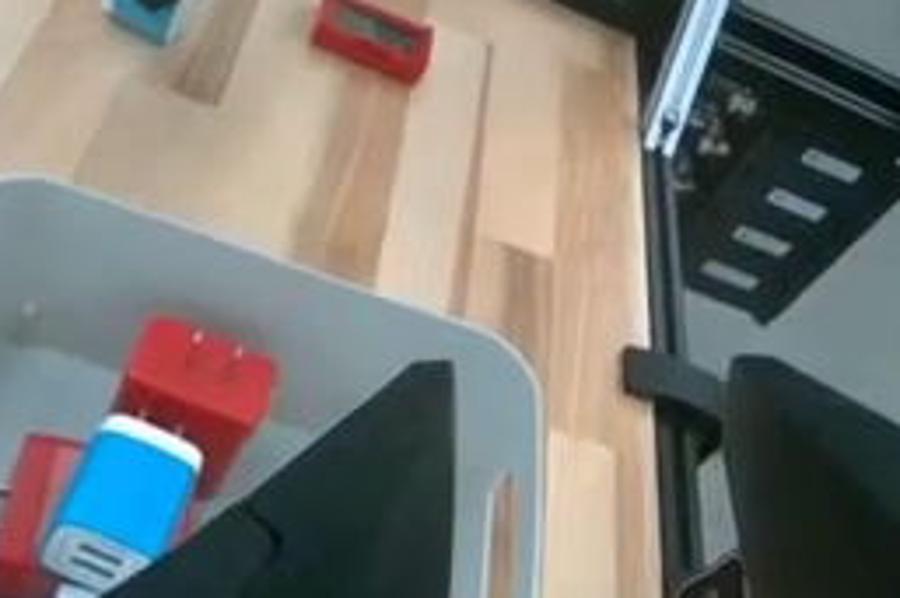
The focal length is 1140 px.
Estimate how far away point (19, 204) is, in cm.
35.8
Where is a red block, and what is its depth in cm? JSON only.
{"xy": [201, 379], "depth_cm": 36.3}
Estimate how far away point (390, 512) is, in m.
0.07
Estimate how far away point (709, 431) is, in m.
0.54
